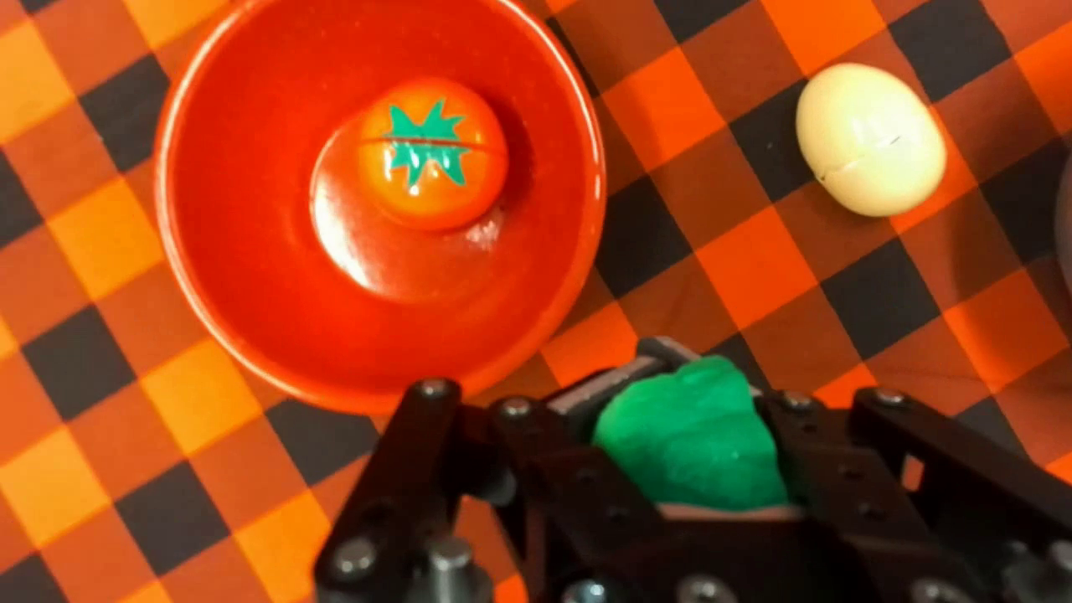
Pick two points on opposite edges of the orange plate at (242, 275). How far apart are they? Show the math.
Actual span: about 16.3 cm
Opposite edges: (157, 207), (604, 207)
Span in pixels = 604 - 157 = 447 px
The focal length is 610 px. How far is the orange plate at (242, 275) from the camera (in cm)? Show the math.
Depth = focal length * actual span / span in pixels = 610 * 16.3 / 447 = 22.2 cm
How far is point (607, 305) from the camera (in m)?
0.271
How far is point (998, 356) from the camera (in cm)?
26.9
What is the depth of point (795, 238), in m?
0.269
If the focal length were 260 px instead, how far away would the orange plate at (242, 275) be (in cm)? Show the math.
Depth = focal length * actual span / span in pixels = 260 * 16.3 / 447 = 9.5 cm
